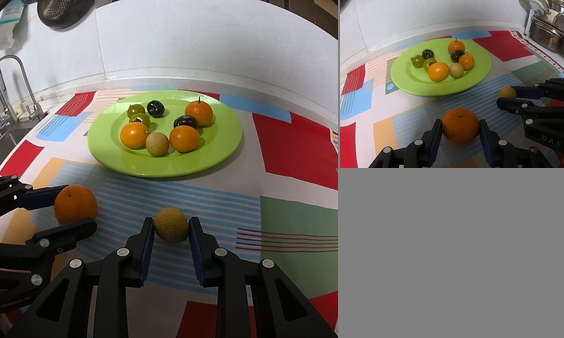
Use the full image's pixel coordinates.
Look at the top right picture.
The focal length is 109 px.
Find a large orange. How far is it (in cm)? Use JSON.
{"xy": [460, 126], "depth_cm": 9.9}
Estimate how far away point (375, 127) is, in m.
0.133
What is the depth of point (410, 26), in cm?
25.7
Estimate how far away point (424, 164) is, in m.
0.063
